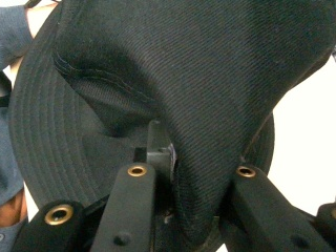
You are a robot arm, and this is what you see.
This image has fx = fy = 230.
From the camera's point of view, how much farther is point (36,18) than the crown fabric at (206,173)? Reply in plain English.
The depth of point (36,18) exceeds that of the crown fabric at (206,173) by 28 cm.

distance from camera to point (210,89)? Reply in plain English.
The estimated depth of point (210,89) from the camera is 7 cm.

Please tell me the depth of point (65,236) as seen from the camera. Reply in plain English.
The z-distance from the camera to point (65,236) is 5 cm.

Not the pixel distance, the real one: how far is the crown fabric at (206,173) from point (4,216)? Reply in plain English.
The crown fabric at (206,173) and point (4,216) sit about 43 cm from each other.

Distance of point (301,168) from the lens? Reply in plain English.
The camera is separated from point (301,168) by 40 cm.

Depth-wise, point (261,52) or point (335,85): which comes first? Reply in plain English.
For point (261,52) versus point (335,85), closer to the camera is point (261,52).

